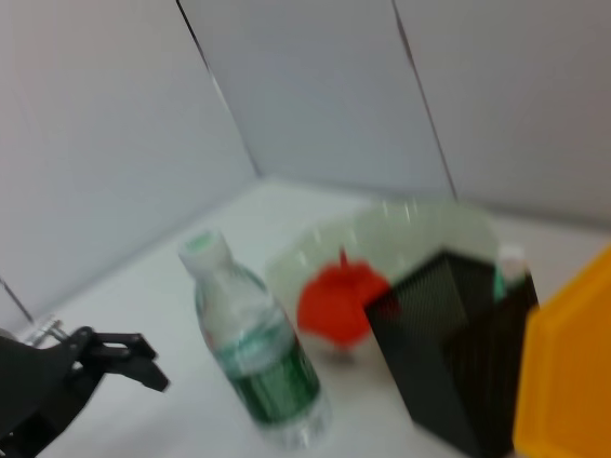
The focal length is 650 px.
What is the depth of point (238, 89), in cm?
92.8
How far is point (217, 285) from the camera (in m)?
0.432
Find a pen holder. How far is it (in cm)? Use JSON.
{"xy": [451, 340], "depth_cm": 35.2}
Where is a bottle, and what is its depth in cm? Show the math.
Pixel: (247, 329)
Endpoints: (217, 361), (288, 321)
Span in pixels = √((288 − 217)² + (361 − 321)²) = 81 px
True span ≈ 5.6 cm
Depth = focal length × true span / span in pixels = 650 × 5.6 / 81 = 44.9 cm
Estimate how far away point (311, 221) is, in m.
0.823
